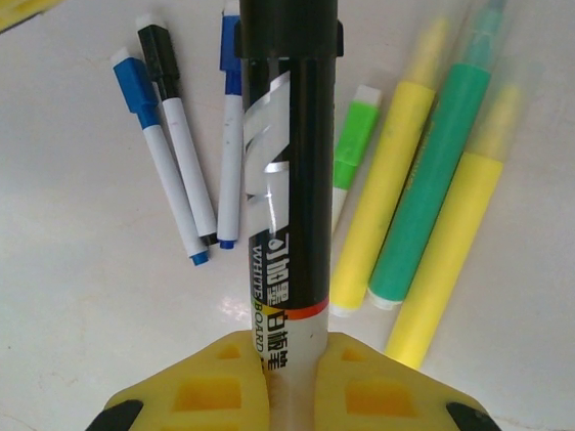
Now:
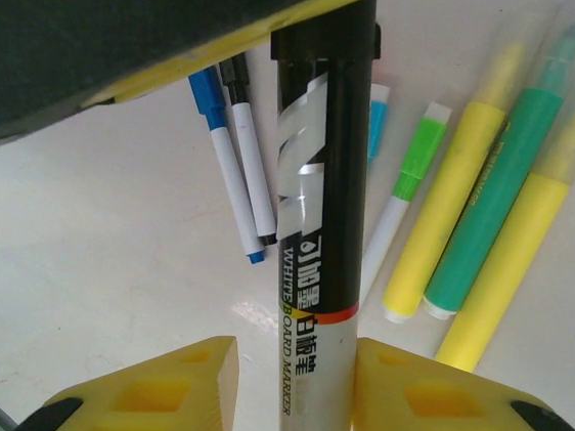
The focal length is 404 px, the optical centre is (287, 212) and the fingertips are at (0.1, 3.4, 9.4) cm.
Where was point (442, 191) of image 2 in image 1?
[377, 177]
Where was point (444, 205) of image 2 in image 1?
[381, 191]
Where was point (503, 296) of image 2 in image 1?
[446, 282]
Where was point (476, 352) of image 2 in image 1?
[423, 344]
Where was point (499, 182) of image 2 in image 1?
[434, 164]
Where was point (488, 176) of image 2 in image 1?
[421, 158]
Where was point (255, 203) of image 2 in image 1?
[193, 202]
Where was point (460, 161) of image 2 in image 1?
[394, 144]
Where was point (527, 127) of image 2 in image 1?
[456, 104]
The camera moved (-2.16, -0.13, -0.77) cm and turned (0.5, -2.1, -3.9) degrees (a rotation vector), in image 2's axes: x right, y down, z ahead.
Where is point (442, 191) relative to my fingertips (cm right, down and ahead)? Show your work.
Match in image 1: (377, 177)
Lens distortion: small
With the camera's turn undone = (377, 177) rotated by (-0.5, 2.1, 3.9) degrees = (395, 187)
Shift in x = 395 - 442 = -47 px
Pixels from centre = 395 - 287 = 108 px
Depth = (focal length × move right - pixels from centre × move ahead) / shift = (404 × (-2.16) - 108 × (-0.77)) / (-47) = (-872.64 - (-83.16)) / (-47) = -789.48 / (-47) = 16.8 cm
Right of the camera = (x - centre x) × depth / focal length = (442 - 287) × 16.8 / 404 = 6.4 cm
Down from the camera = (y - centre y) × depth / focal length = (191 - 212) × 16.8 / 404 = -0.9 cm
From the fingertips = (right, down, depth) - fingertips = (6.4, -0.9, 16.8) - (0.1, 3.4, 9.4) = (6.3, -4.3, 7.4) cm
If I closed now, would that point be between the fingertips? no
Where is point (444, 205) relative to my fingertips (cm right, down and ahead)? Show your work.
Match in image 1: (381, 191)
Lens distortion: small
With the camera's turn undone = (381, 191) rotated by (-0.5, 2.1, 3.9) degrees = (398, 201)
Shift in x = 398 - 444 = -46 px
Pixels from centre = 398 - 287 = 111 px
Depth = (focal length × move right - pixels from centre × move ahead) / shift = (404 × (-2.16) - 111 × (-0.77)) / (-46) = (-872.64 - (-85.47)) / (-46) = -787.17 / (-46) = 17.1 cm
Right of the camera = (x - centre x) × depth / focal length = (444 - 287) × 17.1 / 404 = 6.6 cm
Down from the camera = (y - centre y) × depth / focal length = (205 - 212) × 17.1 / 404 = -0.3 cm
From the fingertips = (right, down, depth) - fingertips = (6.6, -0.3, 17.1) - (0.1, 3.4, 9.4) = (6.5, -3.7, 7.7) cm
If I closed now, would that point be between the fingertips? no
